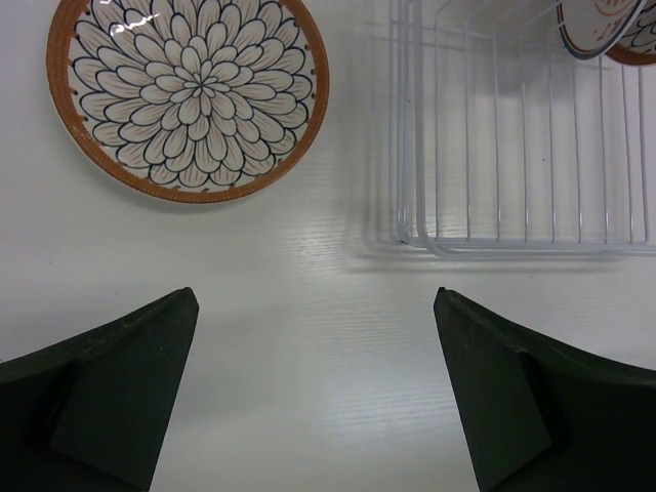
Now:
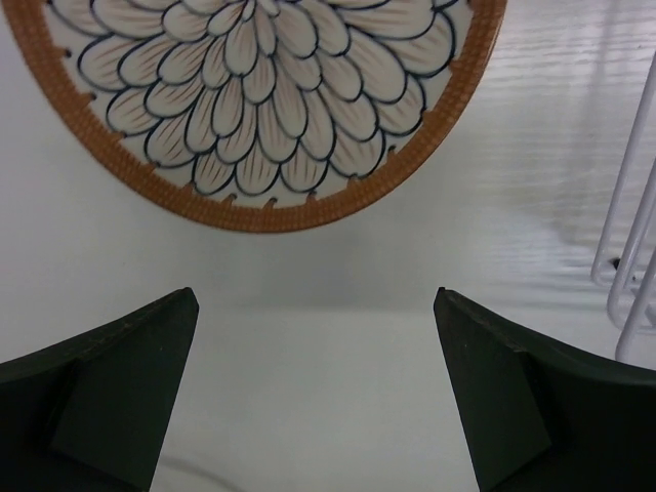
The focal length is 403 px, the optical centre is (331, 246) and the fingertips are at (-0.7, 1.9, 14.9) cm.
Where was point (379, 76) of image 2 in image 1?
[269, 131]
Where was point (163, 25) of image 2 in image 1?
[140, 93]
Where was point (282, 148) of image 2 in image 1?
[210, 165]
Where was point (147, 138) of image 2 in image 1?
[118, 150]
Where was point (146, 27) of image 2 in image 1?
[128, 93]
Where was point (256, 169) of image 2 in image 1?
[193, 175]
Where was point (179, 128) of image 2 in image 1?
[140, 149]
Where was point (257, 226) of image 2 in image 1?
[197, 199]
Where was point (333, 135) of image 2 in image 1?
[243, 159]
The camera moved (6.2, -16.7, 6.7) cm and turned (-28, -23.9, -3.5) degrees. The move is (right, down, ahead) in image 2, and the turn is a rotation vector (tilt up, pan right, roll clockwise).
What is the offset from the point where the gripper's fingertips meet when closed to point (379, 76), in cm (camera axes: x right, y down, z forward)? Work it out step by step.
In image 1: (269, 131)
Lens distortion: small
Without the rotation = (269, 131) rotated by (28, 23.9, 3.5) degrees = (470, -154)
Shift in y = -154 − 76 = -230 px
Pixels from centre = -154 − 246 = -400 px
Depth = (focal length × move down − pixels from centre × move ahead) / shift = (403 × (-16.7) − (-400) × 6.7) / (-230) = (-6730.1 − (-2680)) / (-230) = -4050.1 / (-230) = 17.6 cm
Right of the camera = (x − centre x) × depth / focal length = (379 − 331) × 17.6 / 403 = 2.1 cm
Down from the camera = (y − centre y) × depth / focal length = (76 − 246) × 17.6 / 403 = -7.4 cm
Offset = (right, down, depth) − fingertips = (2.1, -7.4, 17.6) − (-0.7, 1.9, 14.9) = (2.8, -9.3, 2.7) cm
Would closing now pinch that exact spot? no
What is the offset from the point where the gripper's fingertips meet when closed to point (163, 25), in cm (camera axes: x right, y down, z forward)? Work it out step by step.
In image 1: (140, 93)
Lens distortion: small
Without the rotation = (140, 93) rotated by (28, 23.9, 3.5) degrees = (308, -183)
Shift in y = -183 − 25 = -208 px
Pixels from centre = -183 − 246 = -429 px
Depth = (focal length × move down − pixels from centre × move ahead) / shift = (403 × (-16.7) − (-429) × 6.7) / (-208) = (-6730.1 − (-2874.3)) / (-208) = -3855.8 / (-208) = 18.5 cm
Right of the camera ≈ -7.9 cm
Down from the camera ≈ -10.3 cm
Offset = (right, down, depth) − fingertips = (-7.9, -10.3, 18.5) − (-0.7, 1.9, 14.9) = (-7.2, -12.2, 3.6) cm
Would closing now pinch that exact spot? no
